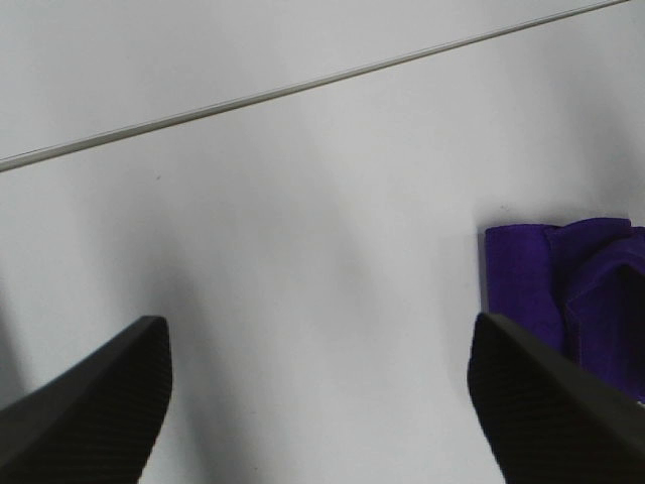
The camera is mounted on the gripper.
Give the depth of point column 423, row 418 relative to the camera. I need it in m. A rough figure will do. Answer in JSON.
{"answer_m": 0.33}
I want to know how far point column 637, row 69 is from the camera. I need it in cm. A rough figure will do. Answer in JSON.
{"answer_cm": 43}
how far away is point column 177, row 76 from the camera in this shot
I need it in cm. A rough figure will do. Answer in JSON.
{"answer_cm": 35}
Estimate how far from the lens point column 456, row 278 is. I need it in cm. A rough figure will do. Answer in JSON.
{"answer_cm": 35}
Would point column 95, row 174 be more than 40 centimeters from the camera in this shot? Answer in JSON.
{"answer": false}
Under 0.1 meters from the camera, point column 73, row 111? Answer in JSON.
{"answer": false}
